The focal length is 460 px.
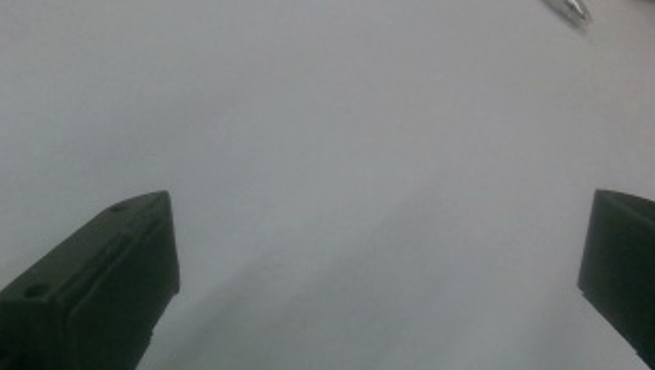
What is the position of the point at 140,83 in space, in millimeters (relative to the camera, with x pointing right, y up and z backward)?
(-66, 36, -163)

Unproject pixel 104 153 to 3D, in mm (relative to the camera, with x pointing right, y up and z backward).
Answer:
(-71, 10, -146)

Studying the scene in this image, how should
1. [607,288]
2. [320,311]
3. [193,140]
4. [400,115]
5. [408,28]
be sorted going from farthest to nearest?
[408,28] > [400,115] > [193,140] > [320,311] > [607,288]

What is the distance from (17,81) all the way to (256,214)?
0.10 metres

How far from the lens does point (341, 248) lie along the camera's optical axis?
141 millimetres

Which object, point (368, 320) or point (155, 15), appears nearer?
point (368, 320)

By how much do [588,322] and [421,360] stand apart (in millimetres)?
57

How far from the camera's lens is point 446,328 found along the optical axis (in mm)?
133

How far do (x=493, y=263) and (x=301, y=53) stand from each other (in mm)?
107

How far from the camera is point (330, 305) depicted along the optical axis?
132 mm

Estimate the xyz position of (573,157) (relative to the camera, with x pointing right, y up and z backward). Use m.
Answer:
(0.096, 0.011, -0.177)

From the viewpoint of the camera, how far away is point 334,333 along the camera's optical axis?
12.8 cm

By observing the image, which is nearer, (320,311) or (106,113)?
(320,311)

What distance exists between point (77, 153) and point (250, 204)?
5.7 cm

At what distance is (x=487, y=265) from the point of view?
5.76 inches

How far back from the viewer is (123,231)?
7.4 centimetres

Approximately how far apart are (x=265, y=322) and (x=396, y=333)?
0.122ft

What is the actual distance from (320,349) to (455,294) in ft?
0.15

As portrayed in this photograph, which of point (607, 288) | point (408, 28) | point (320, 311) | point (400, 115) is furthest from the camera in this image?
point (408, 28)

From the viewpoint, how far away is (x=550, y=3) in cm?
22.7

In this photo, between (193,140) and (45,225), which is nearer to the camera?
(45,225)

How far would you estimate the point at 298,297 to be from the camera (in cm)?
13.1

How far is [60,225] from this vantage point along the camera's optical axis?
0.13 m
